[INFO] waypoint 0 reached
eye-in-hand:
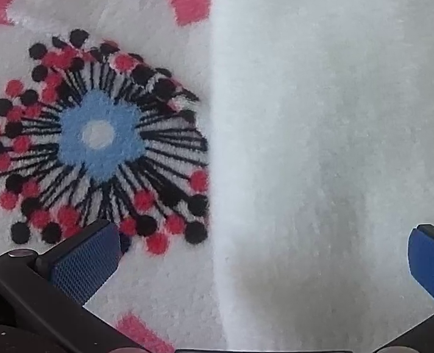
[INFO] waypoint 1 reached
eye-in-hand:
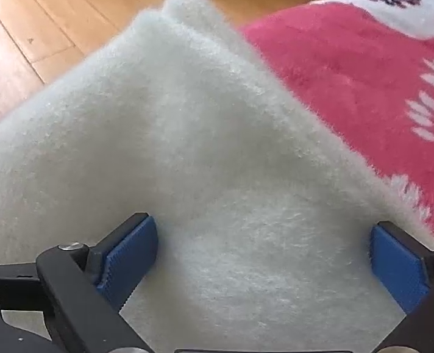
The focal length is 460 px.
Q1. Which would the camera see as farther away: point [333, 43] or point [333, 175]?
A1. Point [333, 43].

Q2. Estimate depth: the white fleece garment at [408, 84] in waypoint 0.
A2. 17.2 centimetres.

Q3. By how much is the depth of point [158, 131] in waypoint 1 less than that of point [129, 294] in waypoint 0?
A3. 3.1 centimetres.

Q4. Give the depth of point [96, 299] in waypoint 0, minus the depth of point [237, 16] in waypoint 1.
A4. -103.0 centimetres.

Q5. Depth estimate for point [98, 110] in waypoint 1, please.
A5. 17.0 centimetres.

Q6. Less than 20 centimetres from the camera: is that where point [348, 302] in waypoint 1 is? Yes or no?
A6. Yes.

